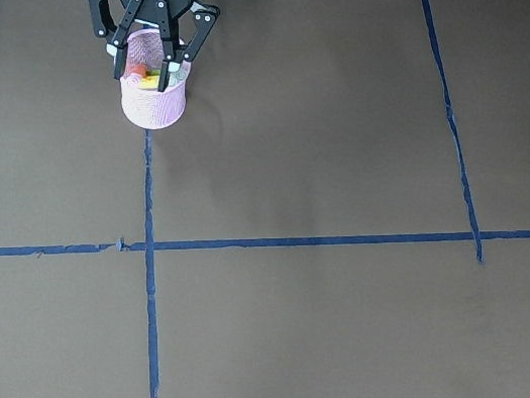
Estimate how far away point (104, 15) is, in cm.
73.0
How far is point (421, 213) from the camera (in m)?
0.871
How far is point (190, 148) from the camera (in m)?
0.890
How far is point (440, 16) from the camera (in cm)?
99.9
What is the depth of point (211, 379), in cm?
77.6
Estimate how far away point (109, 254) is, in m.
0.832
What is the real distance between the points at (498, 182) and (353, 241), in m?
0.211
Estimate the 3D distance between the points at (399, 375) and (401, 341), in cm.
3.9
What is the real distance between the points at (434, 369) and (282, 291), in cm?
19.0
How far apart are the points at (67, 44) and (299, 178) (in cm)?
35.9
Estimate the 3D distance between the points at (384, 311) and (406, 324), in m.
0.030
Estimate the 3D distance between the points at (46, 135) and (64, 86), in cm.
7.4
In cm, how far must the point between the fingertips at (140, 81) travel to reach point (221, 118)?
17.5
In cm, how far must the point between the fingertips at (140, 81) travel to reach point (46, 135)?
18.7
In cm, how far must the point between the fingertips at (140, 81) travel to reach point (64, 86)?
18.9
